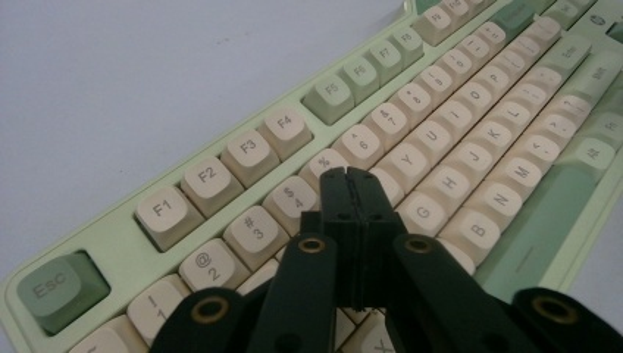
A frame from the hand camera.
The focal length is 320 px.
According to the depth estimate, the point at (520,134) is 15.5 cm from the camera.
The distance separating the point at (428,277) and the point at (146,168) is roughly 15.1 cm.
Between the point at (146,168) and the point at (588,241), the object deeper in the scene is the point at (146,168).
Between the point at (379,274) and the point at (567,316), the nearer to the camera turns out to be the point at (567,316).
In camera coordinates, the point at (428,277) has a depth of 6.0 cm.
